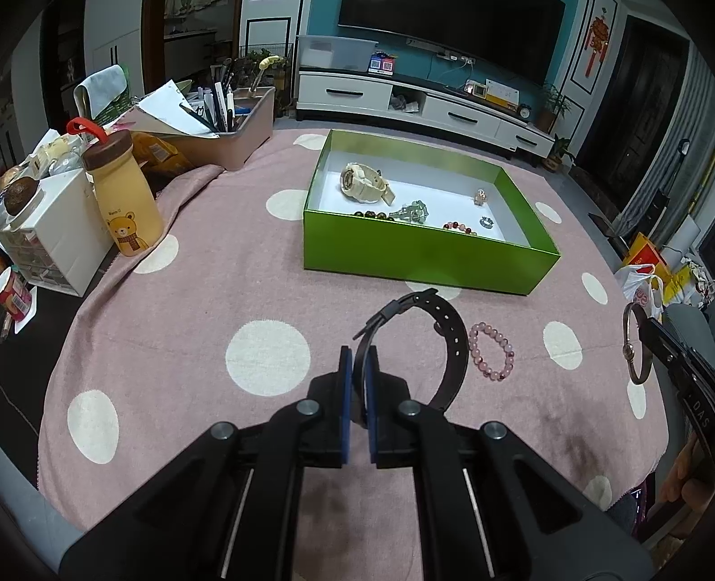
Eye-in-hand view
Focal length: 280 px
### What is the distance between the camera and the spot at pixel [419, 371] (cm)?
Its depth is about 22.9 cm.

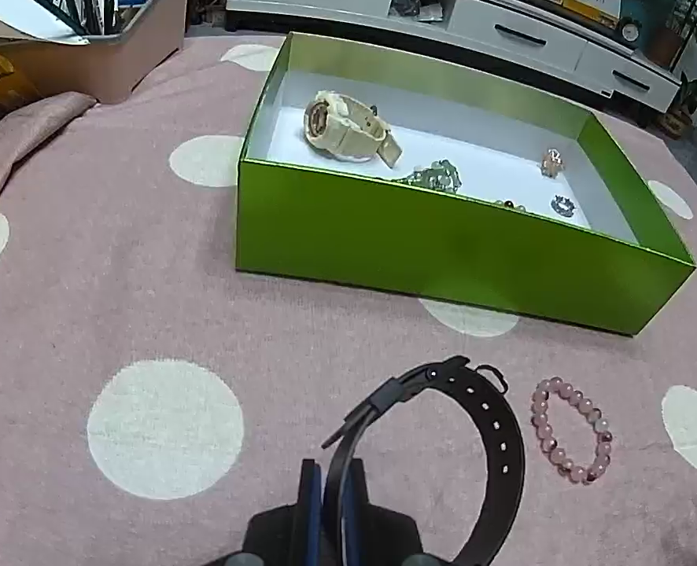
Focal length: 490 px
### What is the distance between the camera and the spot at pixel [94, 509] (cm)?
Its depth is about 16.2 cm.

